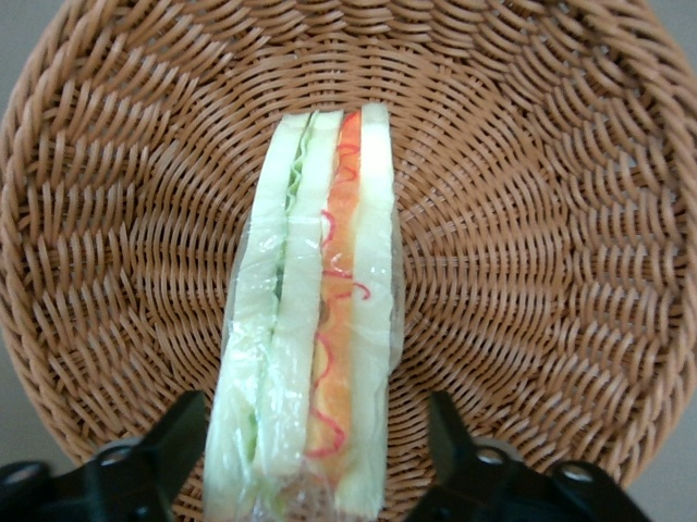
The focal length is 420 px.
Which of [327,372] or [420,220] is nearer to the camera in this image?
[327,372]

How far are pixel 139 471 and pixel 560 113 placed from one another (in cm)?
19.9

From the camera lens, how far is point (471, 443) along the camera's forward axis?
11.6cm

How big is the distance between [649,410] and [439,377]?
0.296 feet

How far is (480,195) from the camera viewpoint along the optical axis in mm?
200

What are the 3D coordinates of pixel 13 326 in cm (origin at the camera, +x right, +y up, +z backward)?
(-14.4, -2.6, -17.9)

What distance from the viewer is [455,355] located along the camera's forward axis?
0.712 ft

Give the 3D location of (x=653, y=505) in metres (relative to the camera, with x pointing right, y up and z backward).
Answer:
(0.174, -0.137, -0.243)

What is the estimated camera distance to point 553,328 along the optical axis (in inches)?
8.42

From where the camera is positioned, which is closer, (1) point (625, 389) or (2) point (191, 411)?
(2) point (191, 411)

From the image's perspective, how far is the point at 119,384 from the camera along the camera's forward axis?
0.680 feet

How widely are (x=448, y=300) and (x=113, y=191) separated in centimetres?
17.0

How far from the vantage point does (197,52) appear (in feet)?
0.598

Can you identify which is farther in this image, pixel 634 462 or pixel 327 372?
pixel 634 462

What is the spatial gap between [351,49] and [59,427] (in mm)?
214

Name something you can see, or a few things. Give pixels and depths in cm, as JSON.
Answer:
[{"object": "sandwich", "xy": [316, 326], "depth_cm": 12.3}, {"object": "basket", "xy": [545, 239], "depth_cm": 20.3}]

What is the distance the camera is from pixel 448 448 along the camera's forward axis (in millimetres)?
120

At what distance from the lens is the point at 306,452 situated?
0.351 ft
